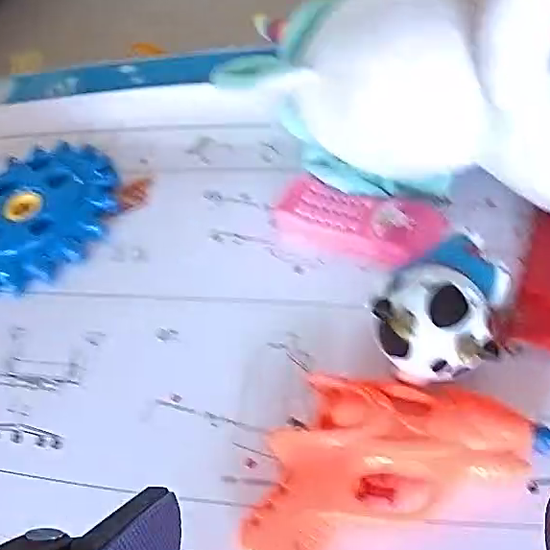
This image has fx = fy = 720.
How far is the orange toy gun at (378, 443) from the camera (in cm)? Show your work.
Physical size ≈ 6.3 cm
Edge pixels: (347, 379), (415, 517)
Size in pixels = √((415 - 347)² + (517 - 379)²) = 154 px
Depth = focal length × physical size / size in pixels = 720 × 6.3 / 154 = 29.5 cm
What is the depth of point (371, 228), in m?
0.36
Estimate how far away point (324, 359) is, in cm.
33.8
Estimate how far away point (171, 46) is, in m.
1.35
